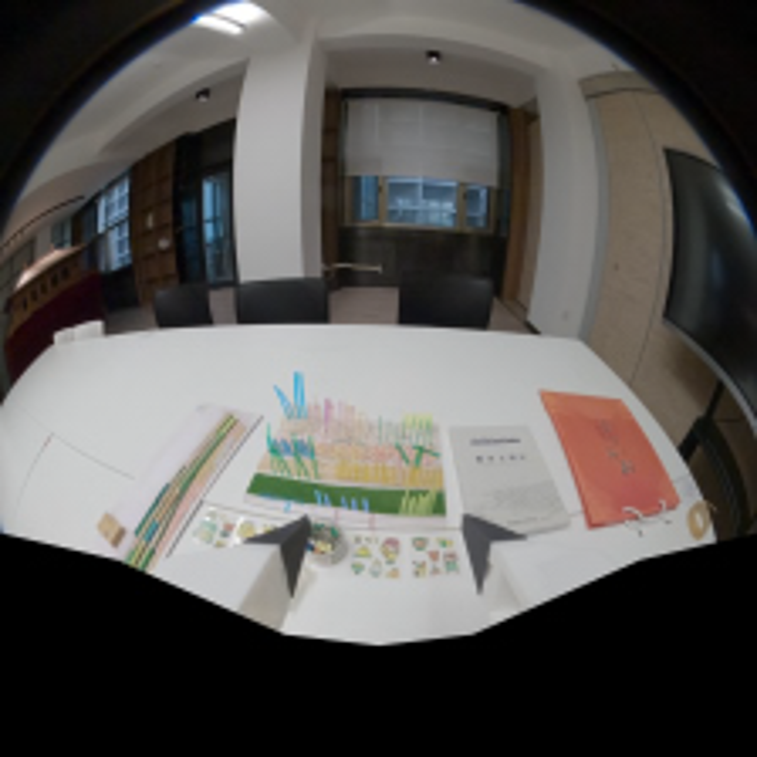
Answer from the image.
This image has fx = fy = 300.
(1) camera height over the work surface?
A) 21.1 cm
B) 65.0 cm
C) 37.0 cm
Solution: C) 37.0 cm
